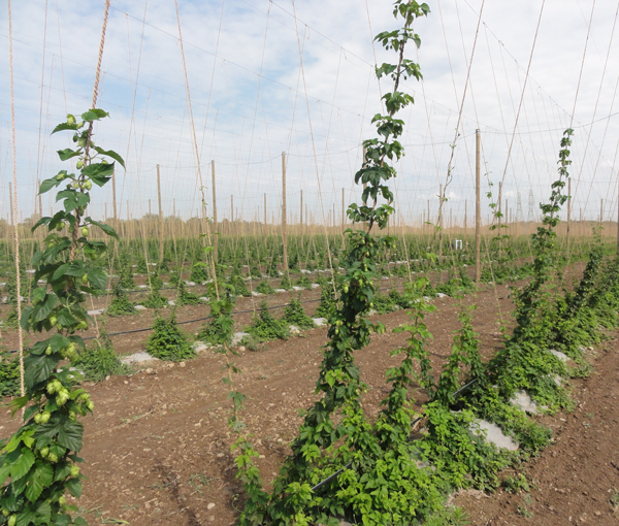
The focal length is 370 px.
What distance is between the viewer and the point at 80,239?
1448mm

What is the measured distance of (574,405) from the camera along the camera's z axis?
4.28 meters

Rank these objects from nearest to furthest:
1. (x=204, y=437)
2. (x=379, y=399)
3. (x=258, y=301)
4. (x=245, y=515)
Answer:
1. (x=245, y=515)
2. (x=204, y=437)
3. (x=379, y=399)
4. (x=258, y=301)

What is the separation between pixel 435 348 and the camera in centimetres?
602

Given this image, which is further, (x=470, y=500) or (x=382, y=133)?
(x=470, y=500)

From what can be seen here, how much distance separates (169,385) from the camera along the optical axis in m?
4.67

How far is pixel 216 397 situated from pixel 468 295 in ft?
28.6

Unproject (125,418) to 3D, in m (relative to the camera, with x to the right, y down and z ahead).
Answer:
(-1.89, 1.59, 3.85)

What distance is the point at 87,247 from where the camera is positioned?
1438mm

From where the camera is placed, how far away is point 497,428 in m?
3.60

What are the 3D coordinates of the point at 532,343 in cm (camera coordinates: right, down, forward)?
(287, 104, 482)

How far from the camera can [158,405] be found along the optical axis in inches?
163

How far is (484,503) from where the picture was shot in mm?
2836

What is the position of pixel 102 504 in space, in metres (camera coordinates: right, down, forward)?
(-1.44, 1.68, 2.60)

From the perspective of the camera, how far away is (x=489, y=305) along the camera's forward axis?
9.21m

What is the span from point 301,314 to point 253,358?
184cm

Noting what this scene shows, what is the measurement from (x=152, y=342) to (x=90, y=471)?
8.46 feet

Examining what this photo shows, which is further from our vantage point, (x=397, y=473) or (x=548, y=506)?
(x=548, y=506)

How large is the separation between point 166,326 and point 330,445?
3996 mm

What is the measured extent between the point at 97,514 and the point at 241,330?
4.38m

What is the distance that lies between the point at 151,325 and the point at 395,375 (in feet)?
18.5

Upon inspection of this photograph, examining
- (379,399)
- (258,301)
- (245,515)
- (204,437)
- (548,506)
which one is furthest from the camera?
(258,301)
